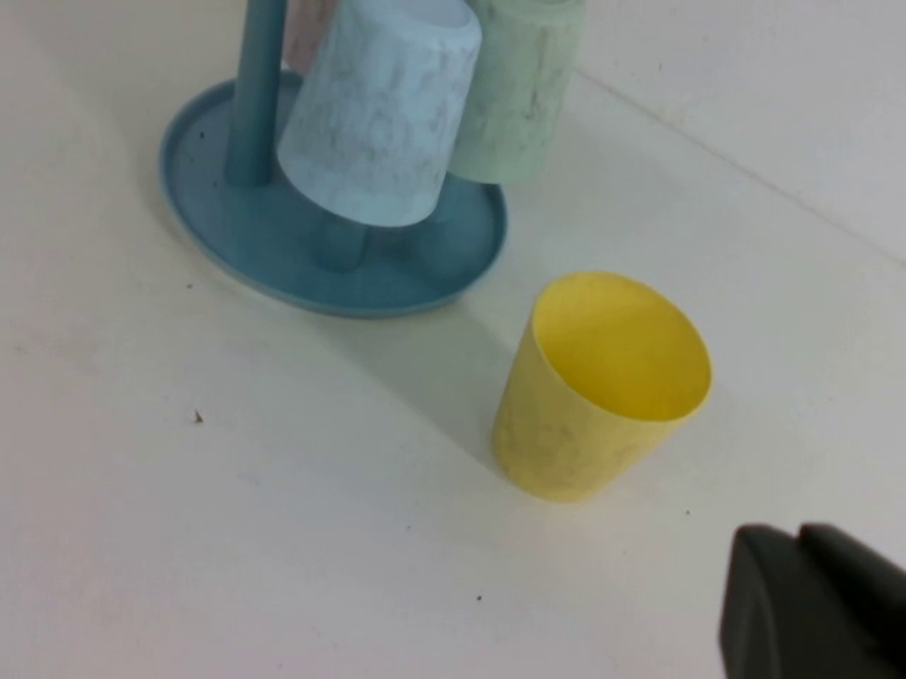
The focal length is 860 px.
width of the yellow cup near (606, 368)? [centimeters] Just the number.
6.9
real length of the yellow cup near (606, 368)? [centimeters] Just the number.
10.3
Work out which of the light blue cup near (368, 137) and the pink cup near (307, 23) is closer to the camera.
light blue cup
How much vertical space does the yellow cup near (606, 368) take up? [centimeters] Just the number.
8.6
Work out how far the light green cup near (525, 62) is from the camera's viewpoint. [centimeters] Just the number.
38.4
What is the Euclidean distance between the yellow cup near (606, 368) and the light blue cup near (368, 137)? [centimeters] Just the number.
14.7
